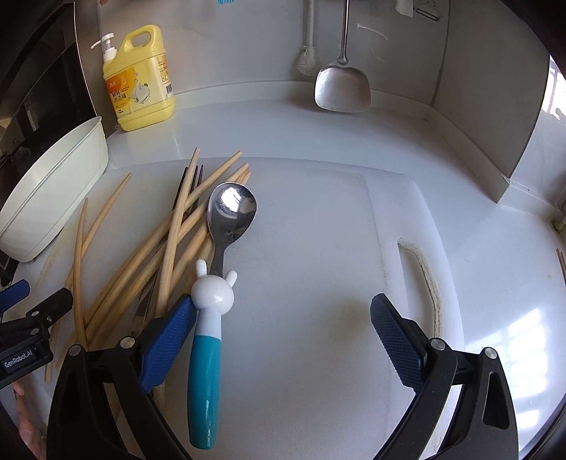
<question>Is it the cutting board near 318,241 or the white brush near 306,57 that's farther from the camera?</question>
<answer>the white brush</answer>
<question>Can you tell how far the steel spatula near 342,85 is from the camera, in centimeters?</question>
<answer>27.3 cm</answer>
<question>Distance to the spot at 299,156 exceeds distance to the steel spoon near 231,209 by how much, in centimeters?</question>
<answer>8.3 cm</answer>
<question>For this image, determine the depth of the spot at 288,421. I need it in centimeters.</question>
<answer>7.9 cm</answer>
